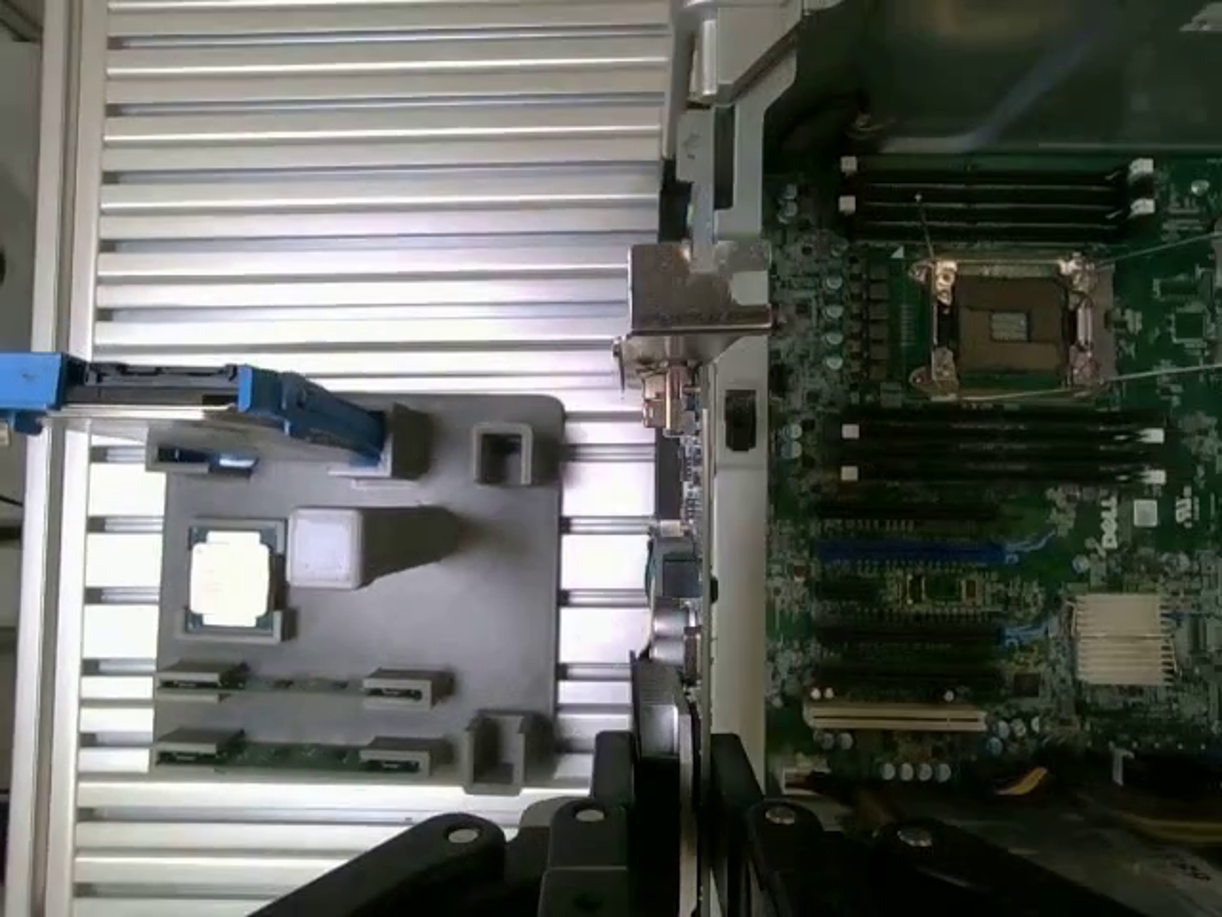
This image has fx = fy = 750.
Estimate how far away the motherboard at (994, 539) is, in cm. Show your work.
Real size ≈ 30.8 cm
Edges: (994, 159), (994, 765)
Apparent size = 765 - 159 = 606 px
Distance from the camera = focal length · real size / apparent size = 750 · 30.8 / 606 = 38.1 cm
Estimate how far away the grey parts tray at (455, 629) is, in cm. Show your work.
Real size ≈ 21.7 cm
Edges: (163, 581), (556, 595)
Apparent size = √((556 - 163)² + (595 - 581)²) = 393 px
Distance from the camera = focal length · real size / apparent size = 750 · 21.7 / 393 = 41.4 cm
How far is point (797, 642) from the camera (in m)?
0.381
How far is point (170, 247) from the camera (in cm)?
43.3
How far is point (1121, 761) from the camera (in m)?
0.364
